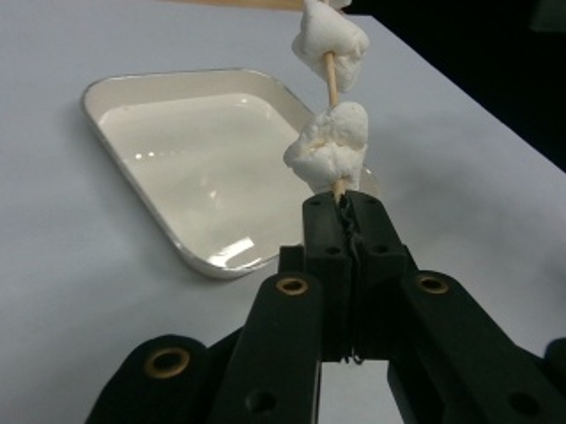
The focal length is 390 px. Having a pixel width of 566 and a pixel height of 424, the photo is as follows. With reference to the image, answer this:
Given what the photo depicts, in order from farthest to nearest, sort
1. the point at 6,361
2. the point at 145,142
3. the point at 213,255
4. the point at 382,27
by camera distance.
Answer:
the point at 382,27 > the point at 145,142 > the point at 213,255 > the point at 6,361

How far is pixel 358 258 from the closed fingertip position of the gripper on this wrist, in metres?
0.03

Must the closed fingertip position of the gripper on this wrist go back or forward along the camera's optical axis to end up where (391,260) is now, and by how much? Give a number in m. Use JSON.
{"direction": "back", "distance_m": 0.036}

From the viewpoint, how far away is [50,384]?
0.467ft

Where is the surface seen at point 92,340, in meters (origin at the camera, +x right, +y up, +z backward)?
(-0.076, -0.051, -0.157)

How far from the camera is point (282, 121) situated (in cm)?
30.1

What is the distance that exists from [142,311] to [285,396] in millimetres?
137

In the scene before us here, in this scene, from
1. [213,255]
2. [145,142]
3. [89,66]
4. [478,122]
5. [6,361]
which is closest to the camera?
[6,361]

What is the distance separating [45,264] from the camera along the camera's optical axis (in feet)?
0.56

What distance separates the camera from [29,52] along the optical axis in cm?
25.3

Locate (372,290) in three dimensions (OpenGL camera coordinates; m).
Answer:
(0.018, -0.016, -0.077)

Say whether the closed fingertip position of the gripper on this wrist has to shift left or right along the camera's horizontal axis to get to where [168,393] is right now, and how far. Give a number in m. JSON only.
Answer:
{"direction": "left", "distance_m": 0.031}

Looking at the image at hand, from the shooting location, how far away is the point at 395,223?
27.2 cm

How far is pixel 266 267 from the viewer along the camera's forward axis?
208 mm

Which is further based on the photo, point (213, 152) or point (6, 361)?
point (213, 152)

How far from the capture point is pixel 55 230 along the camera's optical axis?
0.595ft

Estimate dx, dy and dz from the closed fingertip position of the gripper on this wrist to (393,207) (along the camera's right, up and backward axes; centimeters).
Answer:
(6.8, 1.1, -17.1)

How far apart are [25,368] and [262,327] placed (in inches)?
4.99

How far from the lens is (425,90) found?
1.507 feet

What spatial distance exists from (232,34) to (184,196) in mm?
223

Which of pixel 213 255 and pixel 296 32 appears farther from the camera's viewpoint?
pixel 296 32

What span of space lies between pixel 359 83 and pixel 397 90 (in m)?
0.05

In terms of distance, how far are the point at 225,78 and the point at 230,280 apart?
0.539 feet

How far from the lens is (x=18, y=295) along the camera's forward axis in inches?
6.23

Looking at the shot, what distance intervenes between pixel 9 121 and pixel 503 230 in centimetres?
35.8

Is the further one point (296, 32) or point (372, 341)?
point (296, 32)

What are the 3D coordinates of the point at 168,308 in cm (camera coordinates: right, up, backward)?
(-5.1, -4.3, -17.6)
